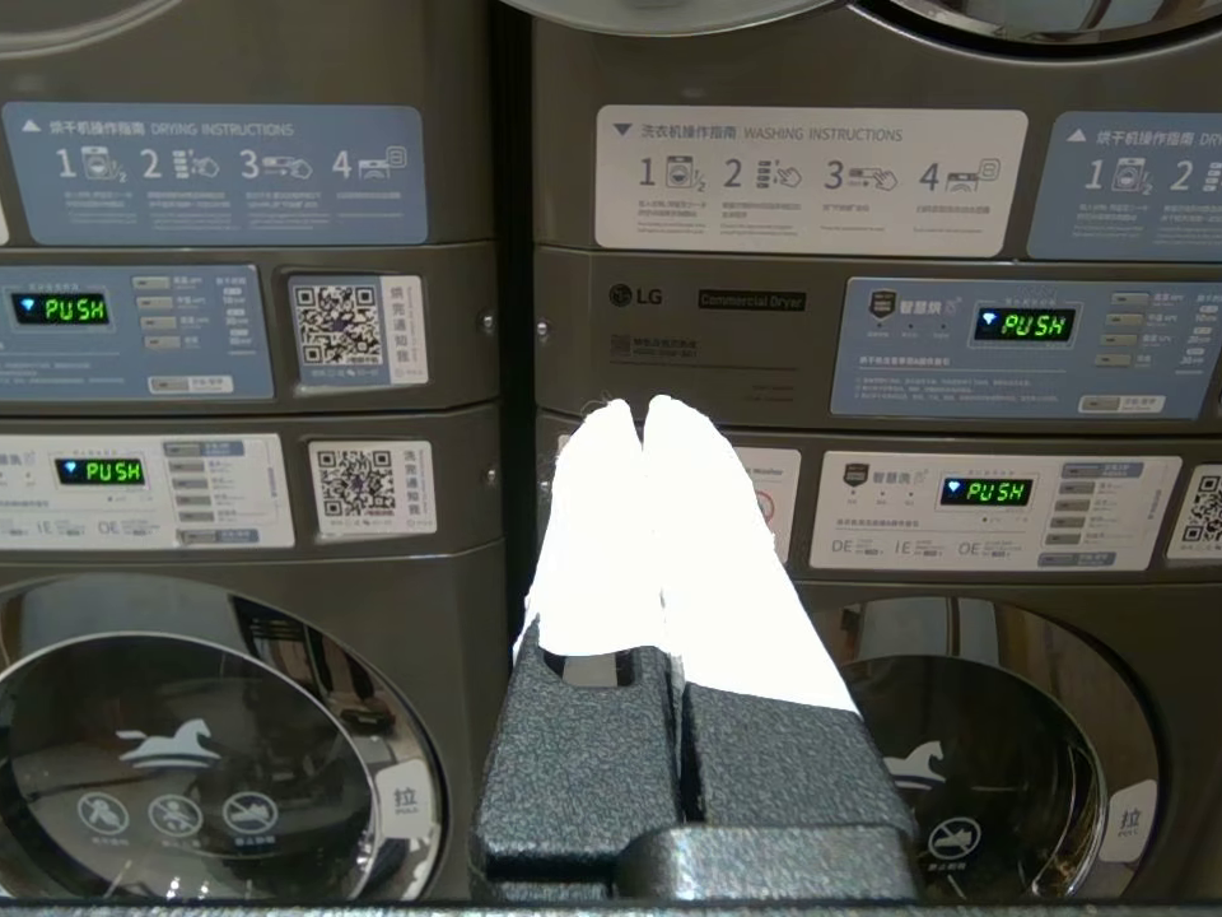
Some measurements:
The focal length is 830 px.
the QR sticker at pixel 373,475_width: 10 centimeters
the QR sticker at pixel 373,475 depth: 69 centimeters
